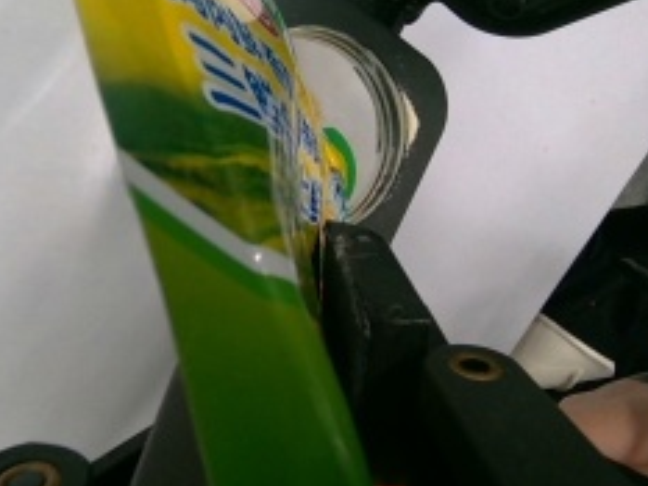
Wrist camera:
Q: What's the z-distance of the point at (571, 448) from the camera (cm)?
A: Depth: 6.4 cm.
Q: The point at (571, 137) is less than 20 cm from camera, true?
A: nope
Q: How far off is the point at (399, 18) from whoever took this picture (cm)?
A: Somewhere near 17.7 cm.
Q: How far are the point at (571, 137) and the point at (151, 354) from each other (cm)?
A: Just about 23.7 cm.
